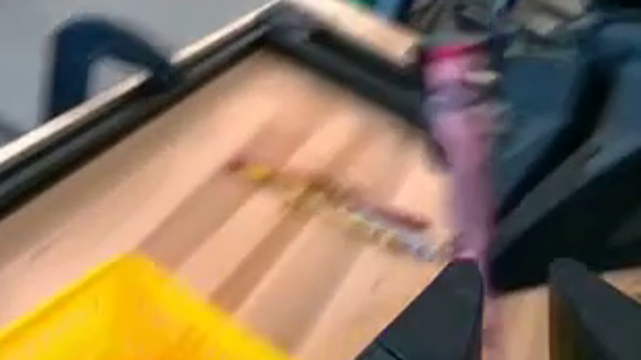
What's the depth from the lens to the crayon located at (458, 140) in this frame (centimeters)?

Approx. 14.1 cm

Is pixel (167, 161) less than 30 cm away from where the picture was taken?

No

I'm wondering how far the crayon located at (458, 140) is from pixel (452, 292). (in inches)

Approx. 2.3 in

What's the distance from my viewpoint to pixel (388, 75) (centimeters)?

Approx. 67.6 cm

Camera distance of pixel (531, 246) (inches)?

Approx. 6.0 in

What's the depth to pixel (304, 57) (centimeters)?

Approx. 65.5 cm

